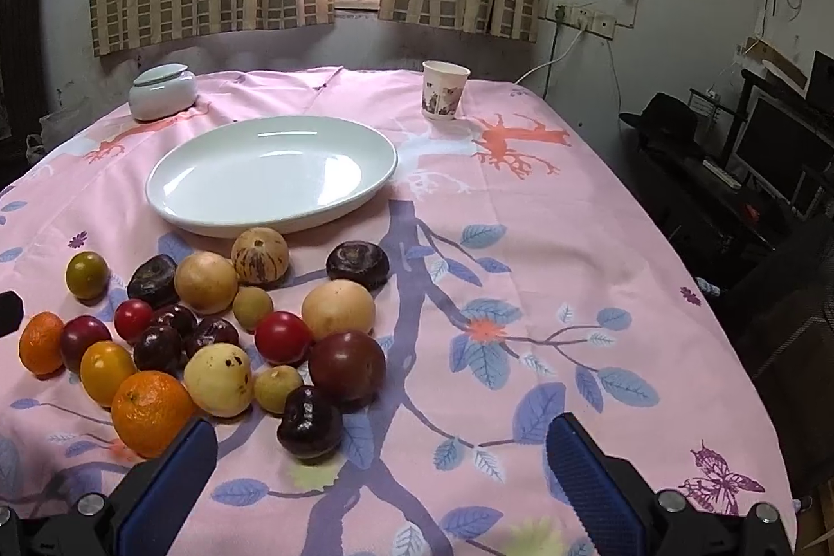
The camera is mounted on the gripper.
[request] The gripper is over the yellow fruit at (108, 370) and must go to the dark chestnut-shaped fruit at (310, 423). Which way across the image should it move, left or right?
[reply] right
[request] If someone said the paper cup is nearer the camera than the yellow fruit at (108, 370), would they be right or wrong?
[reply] wrong
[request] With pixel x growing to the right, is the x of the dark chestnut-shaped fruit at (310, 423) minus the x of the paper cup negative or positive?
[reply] negative
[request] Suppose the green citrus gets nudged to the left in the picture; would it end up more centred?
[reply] no
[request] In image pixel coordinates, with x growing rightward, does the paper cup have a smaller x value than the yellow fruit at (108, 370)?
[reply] no
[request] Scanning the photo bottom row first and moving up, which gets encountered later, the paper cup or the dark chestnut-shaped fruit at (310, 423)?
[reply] the paper cup
